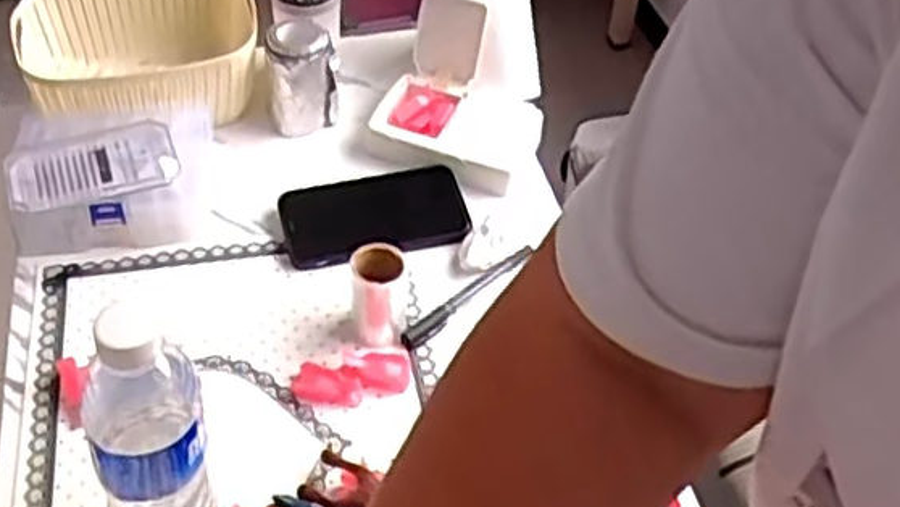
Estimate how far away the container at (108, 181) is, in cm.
86.3
